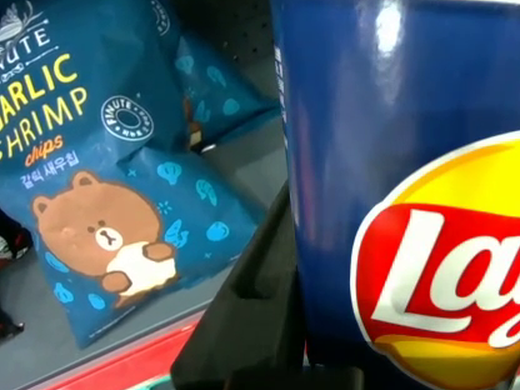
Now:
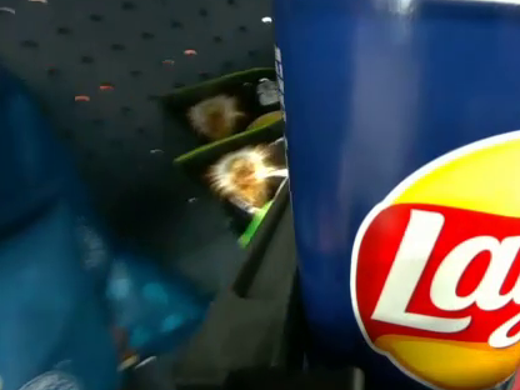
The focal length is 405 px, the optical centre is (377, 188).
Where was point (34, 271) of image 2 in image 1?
[112, 9]
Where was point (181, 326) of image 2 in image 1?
[241, 115]
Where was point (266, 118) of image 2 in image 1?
out of view
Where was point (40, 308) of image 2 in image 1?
[118, 41]
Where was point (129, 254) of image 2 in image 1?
[194, 38]
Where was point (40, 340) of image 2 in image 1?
[120, 67]
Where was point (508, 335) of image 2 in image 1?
on the gripper
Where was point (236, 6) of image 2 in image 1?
out of view
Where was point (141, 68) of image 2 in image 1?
out of view
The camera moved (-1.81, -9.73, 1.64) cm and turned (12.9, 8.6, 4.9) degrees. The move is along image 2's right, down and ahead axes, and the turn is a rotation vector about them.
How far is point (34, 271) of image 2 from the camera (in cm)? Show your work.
Match in image 1: (112, 9)
Lens distortion: too large to triangulate
Depth by eye ≈ 25.0 cm
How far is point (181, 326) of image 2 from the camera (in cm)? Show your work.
Match in image 1: (241, 115)
Lens distortion: small
Corrected for the turn = (241, 115) rotated by (-12.9, -8.6, -4.9) degrees = (169, 220)
Parallax in y = 220 − 326 = -106 px
Pixels from centre = 220 − 188 = 32 px
Depth = (focal length × move down − pixels from centre × move ahead) ÷ parallax = (405 × (-9.73) − 32 × 1.64) ÷ (-106) = (-3940.65 − 52.48) ÷ (-106) = -3993.13 ÷ (-106) = 37.7 cm
